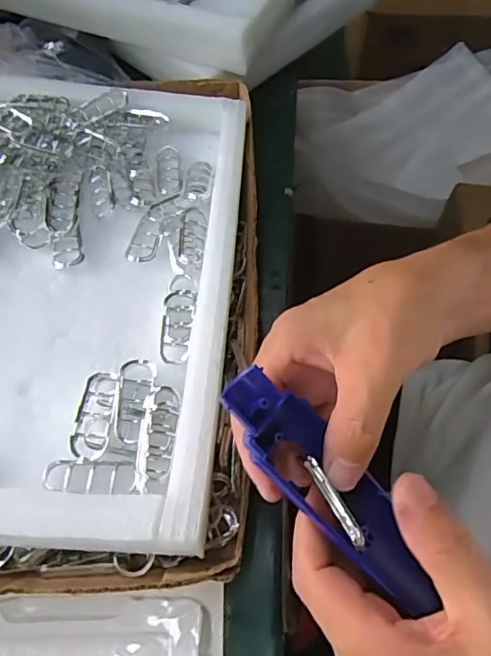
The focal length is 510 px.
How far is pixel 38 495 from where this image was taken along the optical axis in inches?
10.67

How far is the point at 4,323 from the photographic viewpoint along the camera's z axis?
0.348 metres

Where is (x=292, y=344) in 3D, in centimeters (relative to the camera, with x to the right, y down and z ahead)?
(2.4, 0.7, 25.8)

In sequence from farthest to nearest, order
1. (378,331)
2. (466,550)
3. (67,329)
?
(67,329) > (378,331) > (466,550)

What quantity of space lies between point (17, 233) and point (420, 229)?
2.177 ft

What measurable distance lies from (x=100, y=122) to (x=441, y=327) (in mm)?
320

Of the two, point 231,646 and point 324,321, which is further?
point 231,646

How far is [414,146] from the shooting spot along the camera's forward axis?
3.293 feet

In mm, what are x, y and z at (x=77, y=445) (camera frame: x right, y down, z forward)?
(-94, 64, 299)

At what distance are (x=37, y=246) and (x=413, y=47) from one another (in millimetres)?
1486

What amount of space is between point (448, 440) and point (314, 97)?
826mm

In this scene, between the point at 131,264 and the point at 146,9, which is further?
the point at 146,9

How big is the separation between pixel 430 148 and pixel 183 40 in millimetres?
699

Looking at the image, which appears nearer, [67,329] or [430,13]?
[67,329]

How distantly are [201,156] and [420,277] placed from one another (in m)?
0.238

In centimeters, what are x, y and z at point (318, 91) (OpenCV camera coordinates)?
(15.4, -50.0, 103.7)

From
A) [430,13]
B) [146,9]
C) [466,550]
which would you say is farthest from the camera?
[430,13]

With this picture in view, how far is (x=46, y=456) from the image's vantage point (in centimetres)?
30.2

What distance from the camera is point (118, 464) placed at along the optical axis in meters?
0.300

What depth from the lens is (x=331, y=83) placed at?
1.054 metres

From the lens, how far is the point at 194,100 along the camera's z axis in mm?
434

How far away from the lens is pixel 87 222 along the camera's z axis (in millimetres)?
383

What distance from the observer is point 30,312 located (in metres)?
0.352
